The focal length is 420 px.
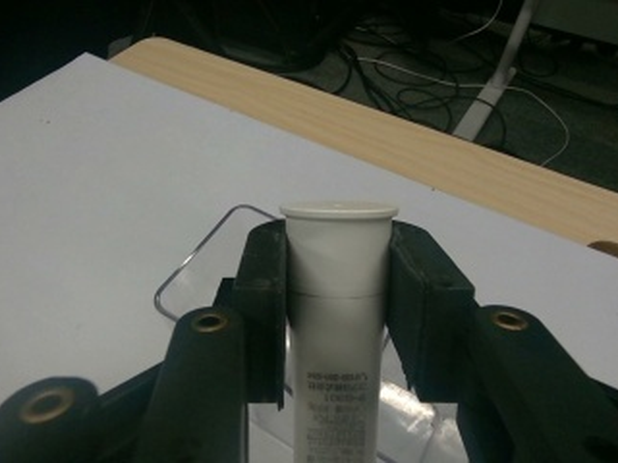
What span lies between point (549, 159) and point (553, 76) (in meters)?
0.48

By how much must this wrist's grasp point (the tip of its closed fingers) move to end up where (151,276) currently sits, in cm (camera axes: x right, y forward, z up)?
(-11.4, 17.2, -2.5)

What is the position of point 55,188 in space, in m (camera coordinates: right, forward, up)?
(-0.206, 0.334, 0.035)

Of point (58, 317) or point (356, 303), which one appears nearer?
point (356, 303)

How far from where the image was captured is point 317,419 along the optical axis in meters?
0.08

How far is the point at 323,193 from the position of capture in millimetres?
334

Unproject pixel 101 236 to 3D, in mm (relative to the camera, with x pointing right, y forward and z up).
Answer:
(-153, 305, -4)

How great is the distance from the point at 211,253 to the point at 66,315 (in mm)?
148

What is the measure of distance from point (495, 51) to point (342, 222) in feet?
6.23

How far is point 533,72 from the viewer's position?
1.58 metres

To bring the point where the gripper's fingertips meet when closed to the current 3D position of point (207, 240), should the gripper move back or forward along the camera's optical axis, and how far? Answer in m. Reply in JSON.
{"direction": "forward", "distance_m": 0.069}

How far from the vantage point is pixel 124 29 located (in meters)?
1.20

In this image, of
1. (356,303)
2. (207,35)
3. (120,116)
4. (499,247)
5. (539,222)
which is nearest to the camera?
(356,303)

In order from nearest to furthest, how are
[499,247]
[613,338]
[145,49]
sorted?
1. [613,338]
2. [499,247]
3. [145,49]

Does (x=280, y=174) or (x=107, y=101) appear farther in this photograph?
(x=107, y=101)

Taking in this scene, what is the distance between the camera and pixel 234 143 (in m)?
0.37

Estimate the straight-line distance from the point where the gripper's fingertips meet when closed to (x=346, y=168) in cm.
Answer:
24.7

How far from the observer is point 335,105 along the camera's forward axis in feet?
1.43

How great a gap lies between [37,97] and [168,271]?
264mm

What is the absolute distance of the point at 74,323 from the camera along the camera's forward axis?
0.860 ft

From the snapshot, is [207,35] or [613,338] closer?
[613,338]

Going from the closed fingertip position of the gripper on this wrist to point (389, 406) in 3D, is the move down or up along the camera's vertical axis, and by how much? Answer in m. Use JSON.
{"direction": "down", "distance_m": 0.091}

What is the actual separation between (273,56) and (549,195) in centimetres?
141.8

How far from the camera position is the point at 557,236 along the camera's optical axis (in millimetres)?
308

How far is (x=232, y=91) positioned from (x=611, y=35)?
131.3cm

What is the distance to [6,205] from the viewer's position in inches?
12.64

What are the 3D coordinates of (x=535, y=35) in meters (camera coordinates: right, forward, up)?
(0.917, 1.708, 0.794)
